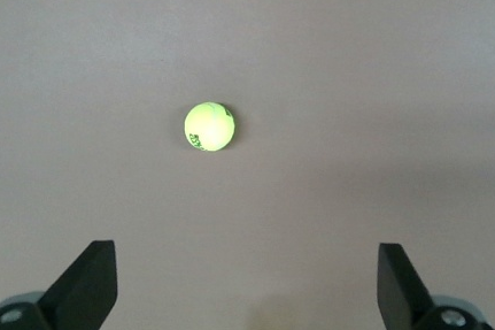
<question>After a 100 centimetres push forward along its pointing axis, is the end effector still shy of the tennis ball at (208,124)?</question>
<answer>no</answer>
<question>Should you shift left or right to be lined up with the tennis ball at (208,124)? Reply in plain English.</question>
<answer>Left!</answer>
